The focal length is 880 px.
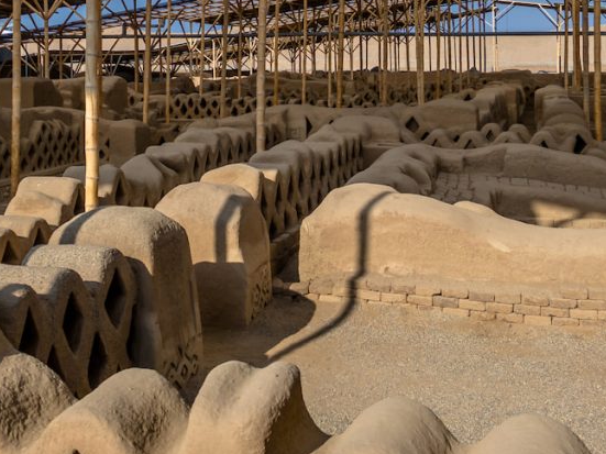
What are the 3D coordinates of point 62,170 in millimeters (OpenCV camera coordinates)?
(-4593, -1065, 16399)

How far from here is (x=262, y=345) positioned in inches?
281

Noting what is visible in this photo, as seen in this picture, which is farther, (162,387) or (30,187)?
(30,187)

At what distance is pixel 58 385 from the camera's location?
11.0ft

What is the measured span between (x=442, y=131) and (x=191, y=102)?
37.0 feet

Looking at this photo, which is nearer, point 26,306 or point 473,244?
point 26,306

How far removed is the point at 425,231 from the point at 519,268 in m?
0.84

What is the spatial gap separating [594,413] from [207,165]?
26.2 feet

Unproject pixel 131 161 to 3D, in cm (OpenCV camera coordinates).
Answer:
(-211, -81, 1067)

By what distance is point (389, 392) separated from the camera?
610cm

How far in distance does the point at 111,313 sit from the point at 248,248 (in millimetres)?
2301

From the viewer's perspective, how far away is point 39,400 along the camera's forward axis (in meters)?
3.27

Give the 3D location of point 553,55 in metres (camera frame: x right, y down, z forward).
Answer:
(14.21, -9.80, 51.36)

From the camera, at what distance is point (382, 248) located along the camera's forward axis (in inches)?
314

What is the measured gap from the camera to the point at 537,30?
168 ft

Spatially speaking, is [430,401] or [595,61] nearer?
[430,401]

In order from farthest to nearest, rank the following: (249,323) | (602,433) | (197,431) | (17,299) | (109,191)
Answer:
(109,191) > (249,323) > (602,433) > (17,299) > (197,431)

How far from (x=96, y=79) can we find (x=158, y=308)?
10.1 ft

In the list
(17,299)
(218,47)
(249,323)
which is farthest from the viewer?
(218,47)

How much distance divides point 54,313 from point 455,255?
13.8 ft

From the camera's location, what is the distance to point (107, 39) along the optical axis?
43.7m

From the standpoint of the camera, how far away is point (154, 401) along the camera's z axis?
3210 millimetres

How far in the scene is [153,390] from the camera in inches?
128
